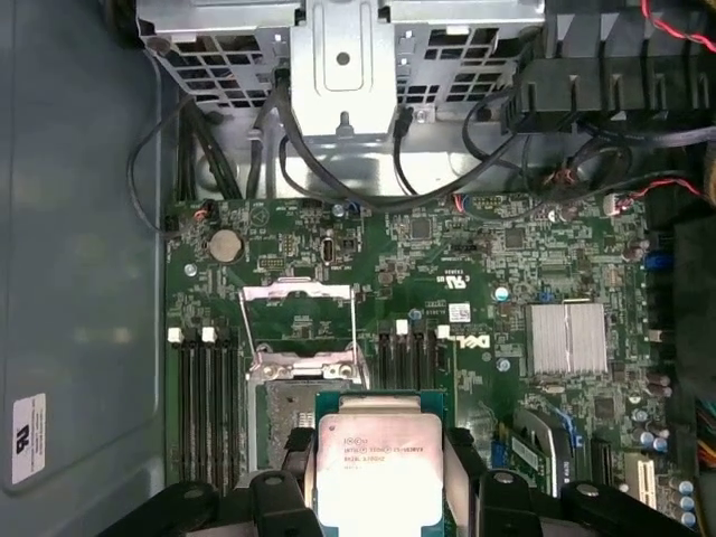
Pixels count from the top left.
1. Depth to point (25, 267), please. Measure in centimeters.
16.6 cm.
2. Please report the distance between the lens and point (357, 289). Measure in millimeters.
Maybe 278 mm.
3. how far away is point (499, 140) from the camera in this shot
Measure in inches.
11.7 in or so.
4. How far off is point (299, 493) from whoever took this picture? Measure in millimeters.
Approximately 101 mm.
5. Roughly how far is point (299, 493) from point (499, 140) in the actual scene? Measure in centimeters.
Roughly 26.4 cm.
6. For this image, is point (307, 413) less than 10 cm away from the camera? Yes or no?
No.
